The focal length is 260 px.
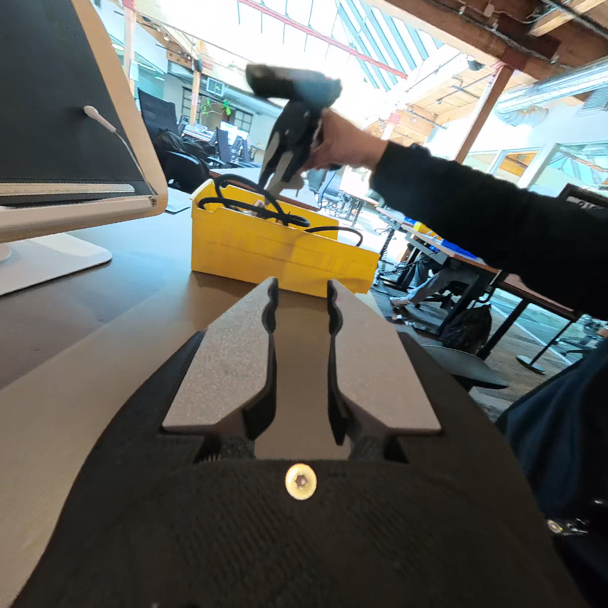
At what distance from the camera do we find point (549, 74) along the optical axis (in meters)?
3.317

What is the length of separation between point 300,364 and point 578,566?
35.4 cm

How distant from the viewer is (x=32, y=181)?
0.192 metres

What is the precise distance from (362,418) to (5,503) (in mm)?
179

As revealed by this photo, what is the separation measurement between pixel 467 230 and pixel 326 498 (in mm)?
455

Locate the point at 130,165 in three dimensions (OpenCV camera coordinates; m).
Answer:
(-0.197, -0.157, 0.289)

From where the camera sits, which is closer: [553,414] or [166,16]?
[553,414]

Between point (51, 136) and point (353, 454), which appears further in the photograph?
point (51, 136)

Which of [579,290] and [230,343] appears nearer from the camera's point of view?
[230,343]

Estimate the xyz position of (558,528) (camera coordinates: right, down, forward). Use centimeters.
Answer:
(27.7, 24.4, 27.7)

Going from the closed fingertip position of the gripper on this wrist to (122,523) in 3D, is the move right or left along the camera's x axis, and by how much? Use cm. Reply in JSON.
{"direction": "left", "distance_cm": 3.1}

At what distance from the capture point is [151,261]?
359 mm

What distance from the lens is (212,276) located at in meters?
0.380

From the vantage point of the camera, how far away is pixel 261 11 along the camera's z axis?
4.489 meters

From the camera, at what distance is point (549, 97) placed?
10.032 feet

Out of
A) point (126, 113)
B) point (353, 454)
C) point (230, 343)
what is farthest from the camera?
point (126, 113)

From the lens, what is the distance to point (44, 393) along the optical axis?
16.8cm

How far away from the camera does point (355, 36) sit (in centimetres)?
497.8

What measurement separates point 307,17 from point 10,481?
6.852 metres

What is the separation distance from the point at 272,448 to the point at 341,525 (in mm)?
159

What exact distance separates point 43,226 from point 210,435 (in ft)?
0.730

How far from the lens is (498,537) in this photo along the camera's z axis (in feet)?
0.143

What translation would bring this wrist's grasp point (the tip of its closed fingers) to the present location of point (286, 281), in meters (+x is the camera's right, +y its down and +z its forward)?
(-0.027, -0.021, 0.254)

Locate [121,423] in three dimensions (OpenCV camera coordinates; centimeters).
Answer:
(-4.6, 3.0, 6.4)

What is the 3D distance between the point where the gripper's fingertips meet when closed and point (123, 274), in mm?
272

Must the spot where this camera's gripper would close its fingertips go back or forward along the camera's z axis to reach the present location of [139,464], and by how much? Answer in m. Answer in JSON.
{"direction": "back", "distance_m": 0.097}

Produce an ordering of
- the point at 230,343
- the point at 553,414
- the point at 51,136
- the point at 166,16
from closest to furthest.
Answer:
the point at 230,343, the point at 51,136, the point at 553,414, the point at 166,16
